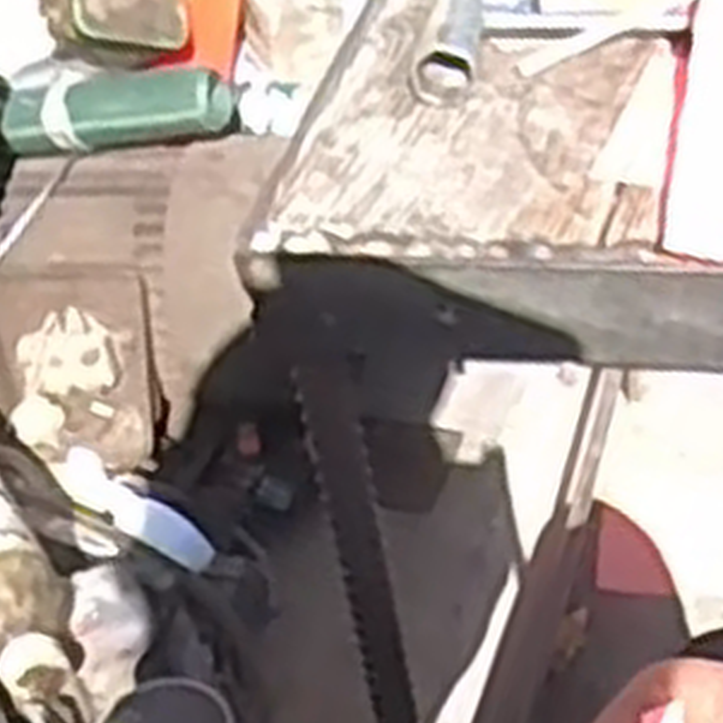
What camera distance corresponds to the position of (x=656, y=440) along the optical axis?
1.357 m

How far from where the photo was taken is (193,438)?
1.103 m

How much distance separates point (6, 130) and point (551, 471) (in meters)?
0.477

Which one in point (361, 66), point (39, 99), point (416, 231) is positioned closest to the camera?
point (416, 231)

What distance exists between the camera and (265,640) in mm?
991

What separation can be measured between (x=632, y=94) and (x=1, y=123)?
580 mm

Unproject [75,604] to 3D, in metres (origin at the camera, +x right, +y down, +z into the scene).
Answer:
(-0.148, 0.126, 0.869)

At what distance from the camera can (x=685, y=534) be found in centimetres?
126.7

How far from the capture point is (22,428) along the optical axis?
1.052 metres

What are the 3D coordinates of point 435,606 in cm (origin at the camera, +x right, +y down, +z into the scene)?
(4.5, 15.0, 100.9)

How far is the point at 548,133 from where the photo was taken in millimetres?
592

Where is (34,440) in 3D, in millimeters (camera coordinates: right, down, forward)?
(-202, 50, 1053)

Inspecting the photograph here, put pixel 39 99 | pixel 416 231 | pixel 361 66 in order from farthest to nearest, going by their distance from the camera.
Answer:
pixel 39 99, pixel 361 66, pixel 416 231

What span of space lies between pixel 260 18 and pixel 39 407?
0.306 meters

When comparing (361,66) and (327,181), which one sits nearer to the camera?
(327,181)

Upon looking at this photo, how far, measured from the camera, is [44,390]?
1046mm

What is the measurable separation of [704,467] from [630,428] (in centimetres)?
7.6

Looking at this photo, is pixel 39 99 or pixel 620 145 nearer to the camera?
pixel 620 145

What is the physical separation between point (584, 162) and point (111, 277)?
0.517m

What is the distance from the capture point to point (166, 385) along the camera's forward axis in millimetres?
1072

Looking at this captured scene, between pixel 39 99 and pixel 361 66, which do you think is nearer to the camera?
pixel 361 66

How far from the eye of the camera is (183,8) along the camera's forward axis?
41.31 inches

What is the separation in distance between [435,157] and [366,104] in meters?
0.049
